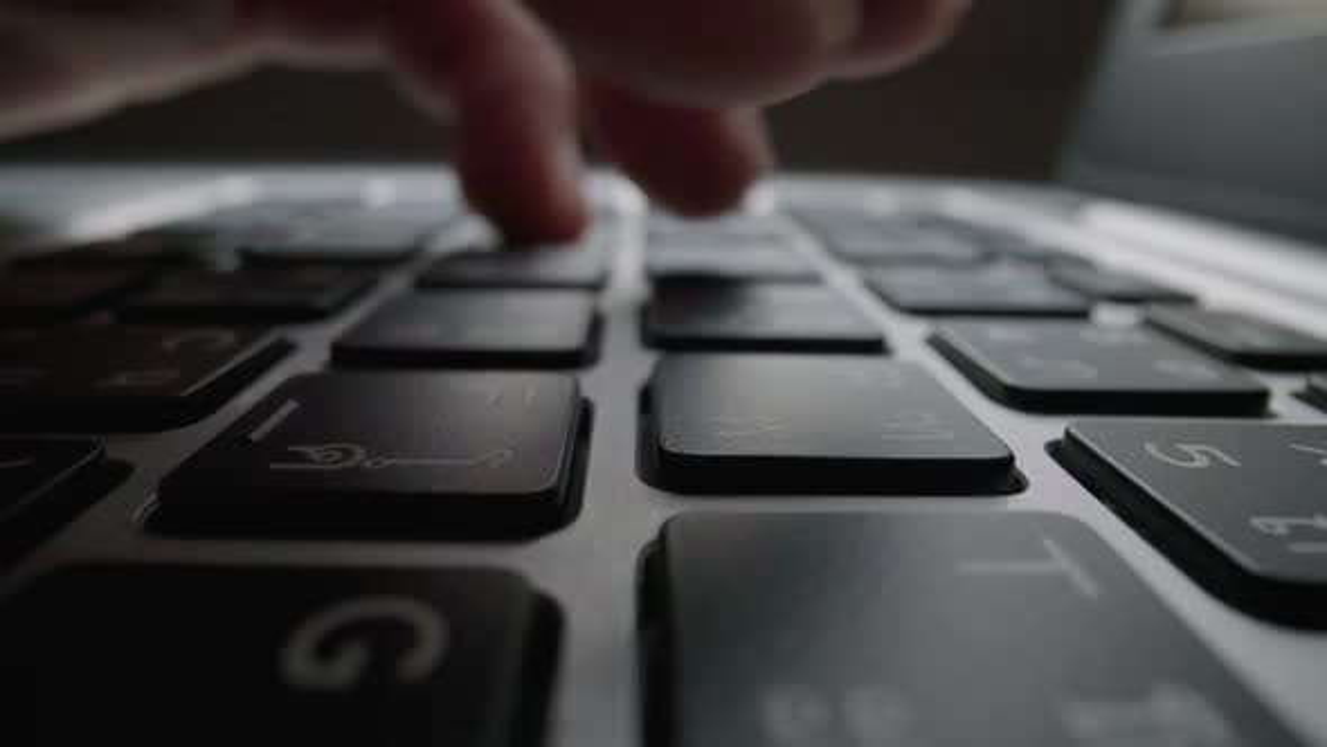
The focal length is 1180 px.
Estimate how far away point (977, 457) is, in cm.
4.6
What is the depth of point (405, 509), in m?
0.042
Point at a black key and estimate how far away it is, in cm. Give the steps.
Position in the image: (392, 460)
Opposite edges: (163, 487), (581, 437)
Size in the image = sqrt((581 - 163)^2 + (487 - 437)^2) = 421 px
Real size ≈ 1.6 cm
Distance = focal length * real size / size in the image = 1180 * 1.6 / 421 = 4.5 cm
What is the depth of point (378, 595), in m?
0.038
